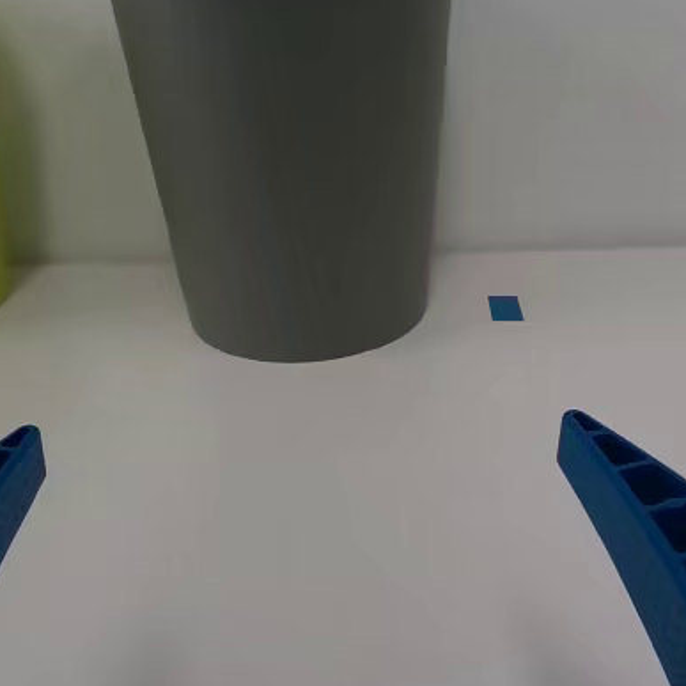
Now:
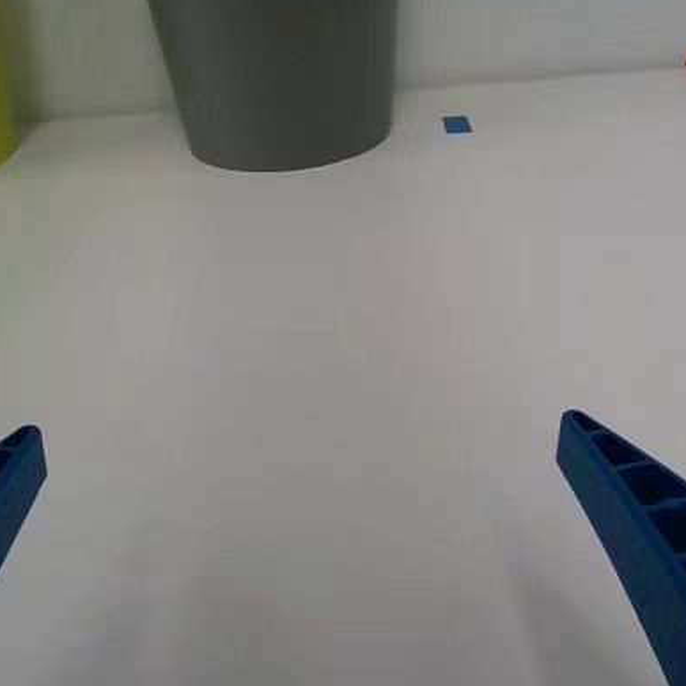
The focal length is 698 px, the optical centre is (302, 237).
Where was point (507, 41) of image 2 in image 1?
[565, 205]
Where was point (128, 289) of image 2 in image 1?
[67, 543]
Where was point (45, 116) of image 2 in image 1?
[44, 258]
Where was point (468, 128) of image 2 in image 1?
[518, 313]
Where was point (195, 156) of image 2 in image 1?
[195, 331]
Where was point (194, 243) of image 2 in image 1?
[166, 470]
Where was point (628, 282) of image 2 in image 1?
out of view
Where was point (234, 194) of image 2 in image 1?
[230, 391]
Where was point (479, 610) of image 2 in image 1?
out of view
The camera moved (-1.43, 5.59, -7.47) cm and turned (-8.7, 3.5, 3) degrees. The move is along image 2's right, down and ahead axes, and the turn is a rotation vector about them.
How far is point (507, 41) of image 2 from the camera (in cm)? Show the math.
Match in image 1: (565, 205)
Lens distortion: small
With the camera's turn undone = (565, 205) rotated by (8.7, -3.5, -3) degrees = (517, 86)
Shift in y = 86 − 41 = 45 px
Pixels from centre = 86 − 237 = -151 px
Depth = (focal length × move down − pixels from centre × move ahead) ÷ shift = (698 × 5.59 − (-151) × (-7.47)) ÷ 45 = (3901.82 − 1127.97) ÷ 45 = 2773.85 ÷ 45 = 61.6 cm
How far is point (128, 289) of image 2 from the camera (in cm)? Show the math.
Match in image 1: (67, 543)
Lens distortion: small
With the camera's turn undone = (67, 543) rotated by (8.7, -3.5, -3) degrees = (46, 441)
Shift in y = 441 − 289 = 152 px
Pixels from centre = 441 − 237 = 204 px
Depth = (focal length × move down − pixels from centre × move ahead) ÷ shift = (698 × 5.59 − 204 × (-7.47)) ÷ 152 = (3901.82 − (-1523.88)) ÷ 152 = 5425.7 ÷ 152 = 35.7 cm
